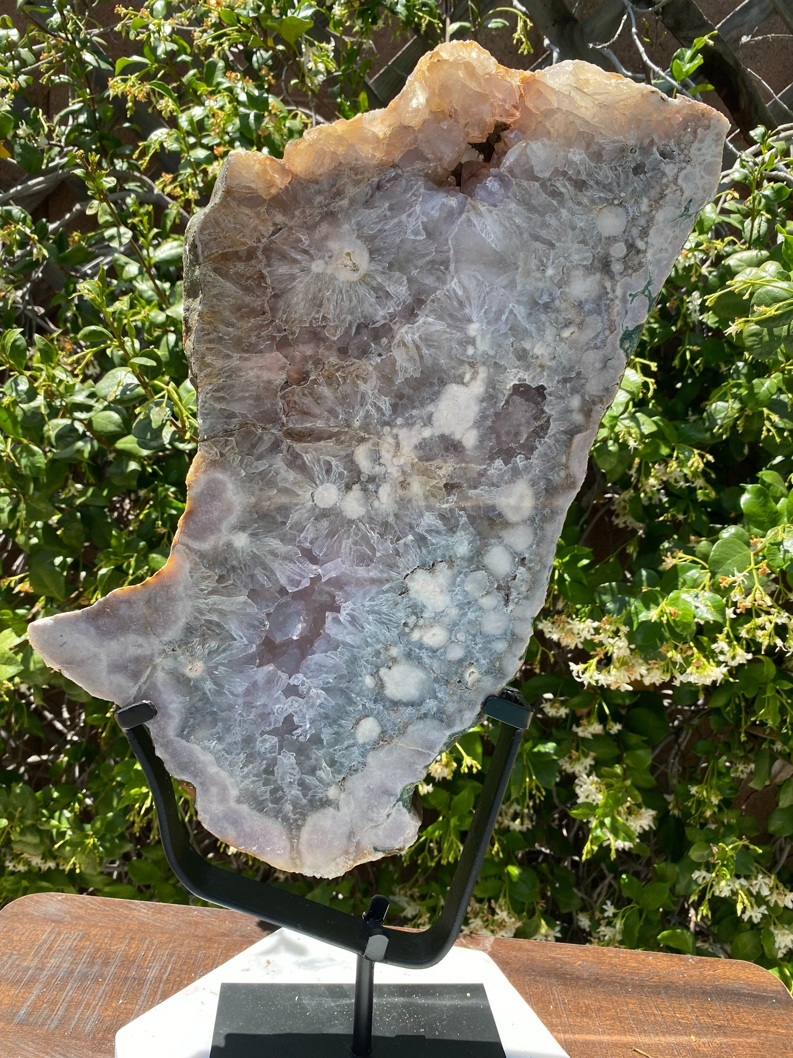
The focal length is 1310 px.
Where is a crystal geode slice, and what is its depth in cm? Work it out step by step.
Pixel: (386, 436)
Edge pixels: (215, 829), (557, 68)
Size in the image = √((557 - 215)² + (829 - 68)²) = 834 px
Real size ≈ 37.0 cm
Distance = focal length · real size / size in the image = 1310 · 37.0 / 834 = 58.1 cm
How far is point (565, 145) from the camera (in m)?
0.551
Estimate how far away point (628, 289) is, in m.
0.568
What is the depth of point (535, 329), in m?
0.569
